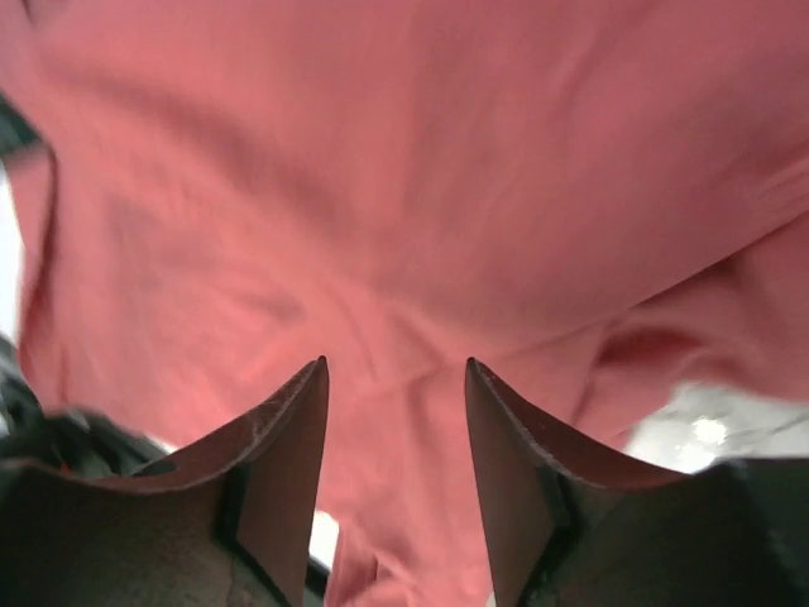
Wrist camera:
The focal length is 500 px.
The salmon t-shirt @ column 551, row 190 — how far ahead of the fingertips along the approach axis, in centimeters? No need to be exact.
Around 5 cm to go.
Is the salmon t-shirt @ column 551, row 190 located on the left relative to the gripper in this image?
no
